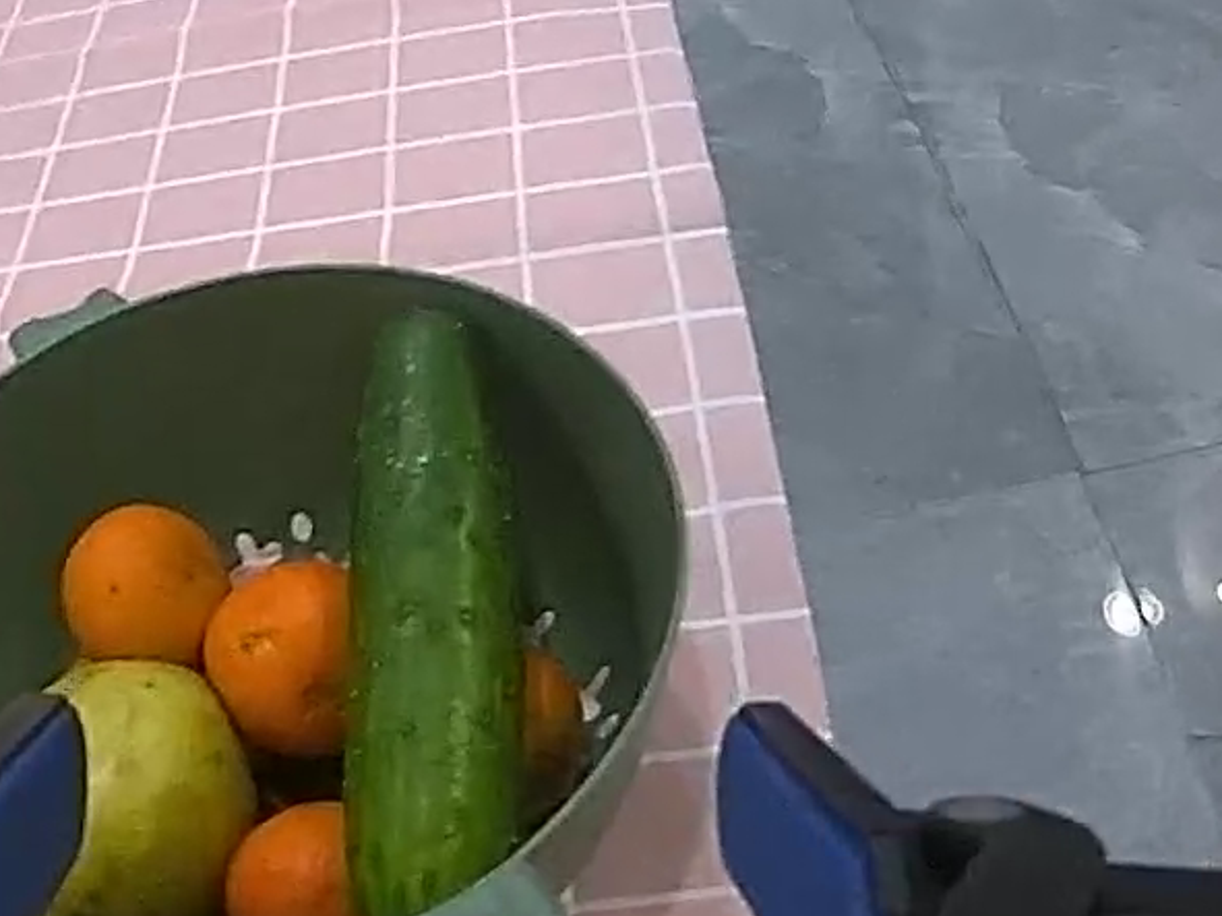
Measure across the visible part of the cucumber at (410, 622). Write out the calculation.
Real span ≈ 3.6 cm
Endpoints: (350, 622), (522, 622)
Span in pixels = 522 - 350 = 172 px
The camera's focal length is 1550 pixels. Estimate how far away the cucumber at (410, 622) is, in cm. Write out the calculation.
Distance = focal length * real span / span in pixels = 1550 * 3.6 / 172 = 32.4 cm
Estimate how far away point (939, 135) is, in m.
1.177
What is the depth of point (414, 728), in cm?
30.6
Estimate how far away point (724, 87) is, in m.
1.273
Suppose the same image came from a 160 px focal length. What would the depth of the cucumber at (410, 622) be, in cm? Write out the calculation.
Distance = focal length * real span / span in pixels = 160 * 3.6 / 172 = 3.3 cm
